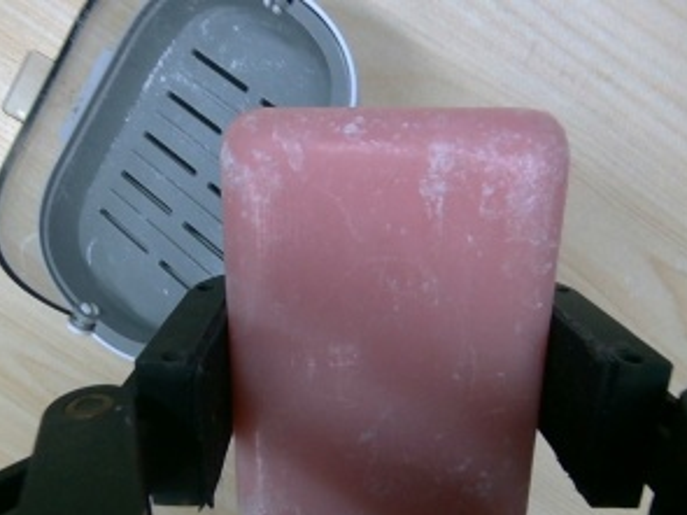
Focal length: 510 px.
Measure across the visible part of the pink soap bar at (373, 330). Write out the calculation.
Physical span ≈ 4.9 cm
Edge pixels: (231, 330), (546, 330)
Span in the image = 546 - 231 = 315 px
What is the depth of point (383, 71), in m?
0.19
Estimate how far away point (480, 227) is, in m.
0.07
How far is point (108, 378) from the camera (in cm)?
23.0
